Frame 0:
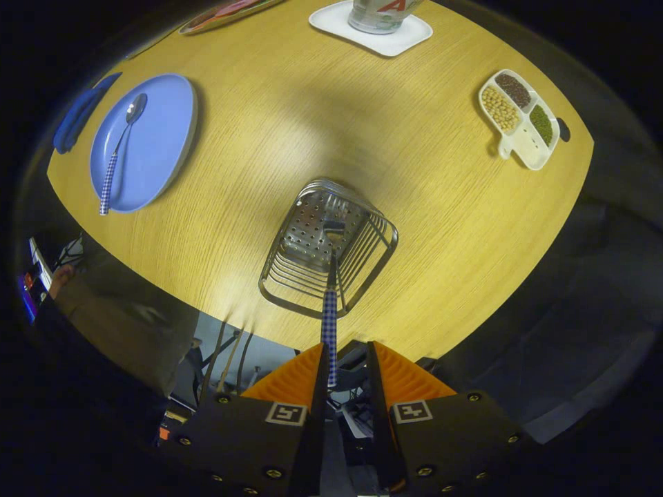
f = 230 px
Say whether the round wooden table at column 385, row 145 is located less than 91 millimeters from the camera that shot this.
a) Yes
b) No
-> b
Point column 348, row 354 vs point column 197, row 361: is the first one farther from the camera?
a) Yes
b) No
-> b
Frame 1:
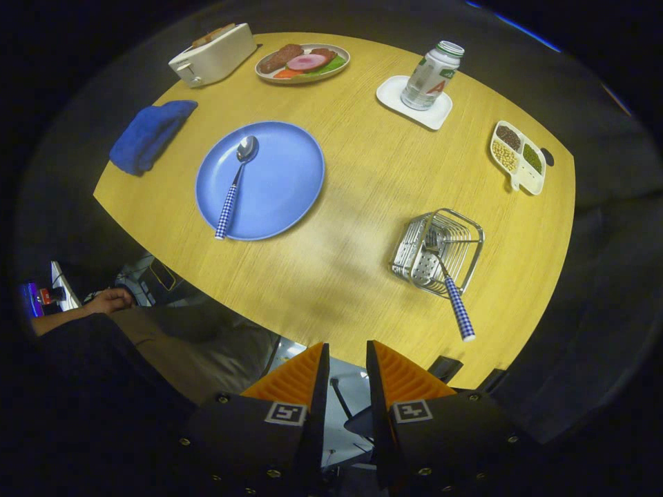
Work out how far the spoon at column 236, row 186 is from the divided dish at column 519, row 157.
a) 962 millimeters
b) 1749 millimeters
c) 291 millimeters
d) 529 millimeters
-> d
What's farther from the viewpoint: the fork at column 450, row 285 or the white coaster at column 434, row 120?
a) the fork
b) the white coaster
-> b
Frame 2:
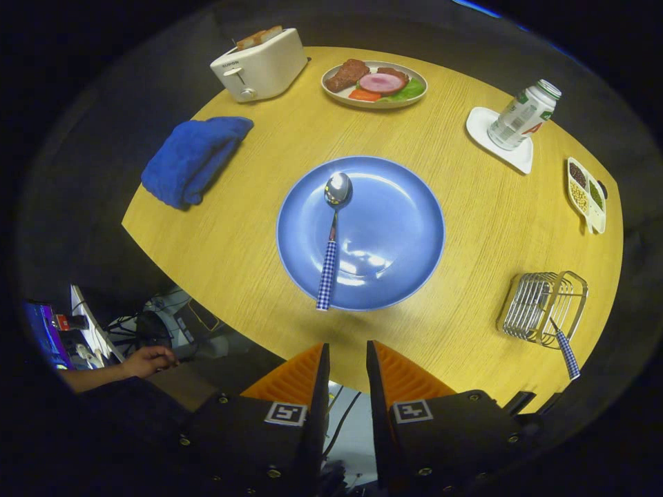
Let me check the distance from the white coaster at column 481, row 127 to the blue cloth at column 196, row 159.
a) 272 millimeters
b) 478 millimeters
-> b
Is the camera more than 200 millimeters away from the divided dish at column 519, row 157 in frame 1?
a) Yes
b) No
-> a
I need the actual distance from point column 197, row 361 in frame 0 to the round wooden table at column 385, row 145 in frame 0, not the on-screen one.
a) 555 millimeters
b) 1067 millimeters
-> b
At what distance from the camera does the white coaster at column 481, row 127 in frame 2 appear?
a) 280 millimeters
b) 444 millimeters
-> a
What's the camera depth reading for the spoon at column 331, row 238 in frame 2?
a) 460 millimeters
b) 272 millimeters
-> b
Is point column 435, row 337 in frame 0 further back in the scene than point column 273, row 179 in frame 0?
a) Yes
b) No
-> a
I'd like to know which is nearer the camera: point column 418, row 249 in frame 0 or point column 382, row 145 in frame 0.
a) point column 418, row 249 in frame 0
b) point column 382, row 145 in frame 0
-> b
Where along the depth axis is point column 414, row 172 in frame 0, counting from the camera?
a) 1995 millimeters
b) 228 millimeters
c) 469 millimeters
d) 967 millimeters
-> b
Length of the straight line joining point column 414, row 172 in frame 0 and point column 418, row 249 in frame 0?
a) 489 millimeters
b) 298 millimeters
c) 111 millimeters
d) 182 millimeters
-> c
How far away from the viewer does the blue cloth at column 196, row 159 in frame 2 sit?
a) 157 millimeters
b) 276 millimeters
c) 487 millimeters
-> b
